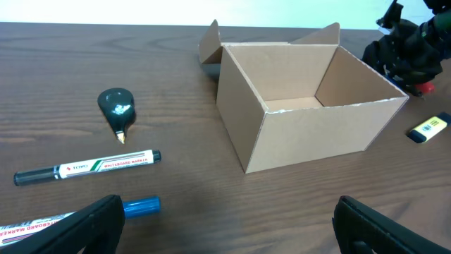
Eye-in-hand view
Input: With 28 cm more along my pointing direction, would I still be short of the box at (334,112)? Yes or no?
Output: no
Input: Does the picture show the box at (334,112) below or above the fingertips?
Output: above
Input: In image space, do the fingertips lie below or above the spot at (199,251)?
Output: above
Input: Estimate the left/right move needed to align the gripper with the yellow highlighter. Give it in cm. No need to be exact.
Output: 34 cm to the right
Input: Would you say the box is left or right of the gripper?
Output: right
